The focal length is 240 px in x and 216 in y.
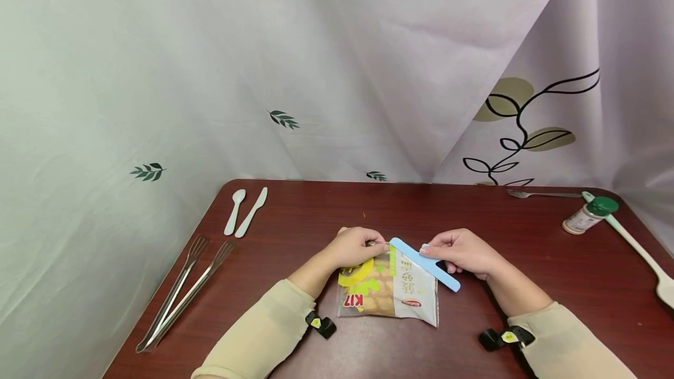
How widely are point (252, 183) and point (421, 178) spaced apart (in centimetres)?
47.0

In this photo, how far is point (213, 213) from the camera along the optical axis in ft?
2.057

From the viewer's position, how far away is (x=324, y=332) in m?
0.402

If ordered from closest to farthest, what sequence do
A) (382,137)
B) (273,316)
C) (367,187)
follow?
(273,316) → (382,137) → (367,187)

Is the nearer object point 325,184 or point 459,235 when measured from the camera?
point 459,235

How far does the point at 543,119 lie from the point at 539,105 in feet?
0.126

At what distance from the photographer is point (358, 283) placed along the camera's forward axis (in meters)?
0.452

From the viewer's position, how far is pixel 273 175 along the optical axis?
68.0 centimetres

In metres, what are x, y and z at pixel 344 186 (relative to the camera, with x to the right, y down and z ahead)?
(0.006, -0.011, 0.669)

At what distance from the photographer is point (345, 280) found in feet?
1.546

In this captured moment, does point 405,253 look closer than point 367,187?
Yes

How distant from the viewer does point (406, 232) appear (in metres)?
0.539

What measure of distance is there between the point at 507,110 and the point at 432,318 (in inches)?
16.82

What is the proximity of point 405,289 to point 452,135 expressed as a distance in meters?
0.296

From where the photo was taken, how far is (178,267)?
52.2 centimetres

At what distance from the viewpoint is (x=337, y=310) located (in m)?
0.442

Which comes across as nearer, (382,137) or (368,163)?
(382,137)

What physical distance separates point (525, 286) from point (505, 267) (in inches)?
1.47

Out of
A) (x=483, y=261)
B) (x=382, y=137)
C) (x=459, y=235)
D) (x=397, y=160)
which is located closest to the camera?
(x=483, y=261)

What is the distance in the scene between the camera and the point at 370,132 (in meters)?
0.517

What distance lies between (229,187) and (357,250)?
0.440 meters

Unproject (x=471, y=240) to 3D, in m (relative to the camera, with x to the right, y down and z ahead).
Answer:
(0.235, 0.101, 0.441)

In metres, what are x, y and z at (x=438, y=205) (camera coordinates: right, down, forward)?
(0.235, 0.043, 0.588)
